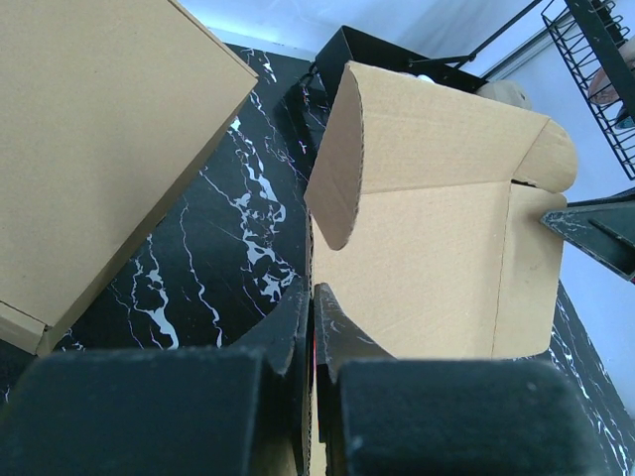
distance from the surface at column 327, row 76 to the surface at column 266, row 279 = 258 millimeters
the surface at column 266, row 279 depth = 337 millimeters
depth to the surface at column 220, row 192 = 343 millimeters
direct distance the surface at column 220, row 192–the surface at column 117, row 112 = 114 millimeters
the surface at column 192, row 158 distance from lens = 266 millimeters
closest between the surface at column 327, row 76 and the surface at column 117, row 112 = the surface at column 117, row 112
